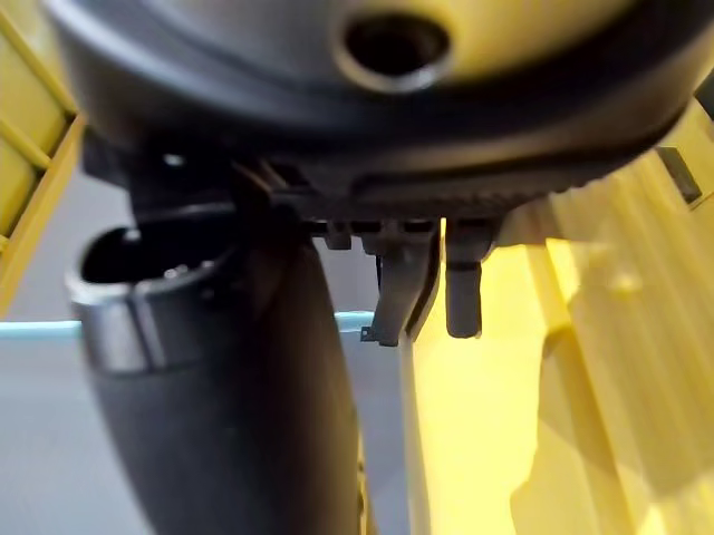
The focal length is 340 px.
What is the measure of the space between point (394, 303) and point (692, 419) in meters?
0.092

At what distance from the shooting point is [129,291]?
42 mm

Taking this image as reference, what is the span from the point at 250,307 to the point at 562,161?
56mm

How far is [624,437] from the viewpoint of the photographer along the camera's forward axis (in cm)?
7.8

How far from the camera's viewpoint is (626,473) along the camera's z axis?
7.6 centimetres

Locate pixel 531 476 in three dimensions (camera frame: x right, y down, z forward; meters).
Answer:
(0.054, 0.065, 0.108)

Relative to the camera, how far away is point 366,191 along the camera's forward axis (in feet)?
0.209

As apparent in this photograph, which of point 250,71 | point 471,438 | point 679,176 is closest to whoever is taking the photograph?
point 250,71

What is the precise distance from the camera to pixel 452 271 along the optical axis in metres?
0.117

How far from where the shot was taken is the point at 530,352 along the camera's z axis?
104 mm

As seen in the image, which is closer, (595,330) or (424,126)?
(424,126)

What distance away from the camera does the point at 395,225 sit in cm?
10.7

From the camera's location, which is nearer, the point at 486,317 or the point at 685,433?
the point at 685,433

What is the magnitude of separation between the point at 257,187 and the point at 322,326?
2.9 centimetres

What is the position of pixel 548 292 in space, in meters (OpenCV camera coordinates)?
(0.051, 0.006, 0.094)

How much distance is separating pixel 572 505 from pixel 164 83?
129mm

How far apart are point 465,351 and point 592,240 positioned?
67 millimetres

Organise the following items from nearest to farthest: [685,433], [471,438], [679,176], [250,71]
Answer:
[250,71]
[685,433]
[679,176]
[471,438]

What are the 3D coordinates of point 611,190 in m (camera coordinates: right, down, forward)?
(0.070, -0.023, 0.095)

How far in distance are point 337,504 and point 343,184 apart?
65mm

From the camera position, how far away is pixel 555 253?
0.308 ft

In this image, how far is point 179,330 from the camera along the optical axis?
43 millimetres

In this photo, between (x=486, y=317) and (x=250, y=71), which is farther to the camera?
(x=486, y=317)
